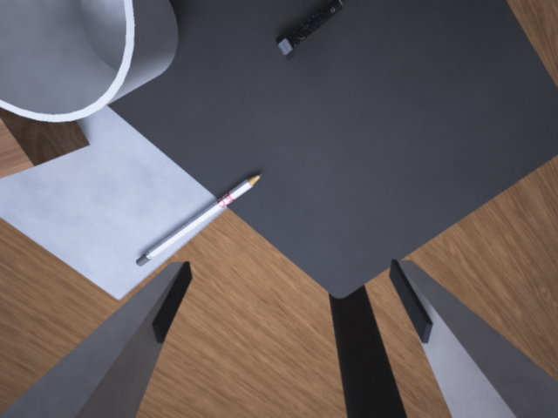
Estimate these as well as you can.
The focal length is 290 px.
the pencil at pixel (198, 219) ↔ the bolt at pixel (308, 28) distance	15.5 cm
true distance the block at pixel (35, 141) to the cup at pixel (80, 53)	6.0 cm
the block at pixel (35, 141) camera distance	17.7 cm
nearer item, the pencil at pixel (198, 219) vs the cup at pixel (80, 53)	the cup
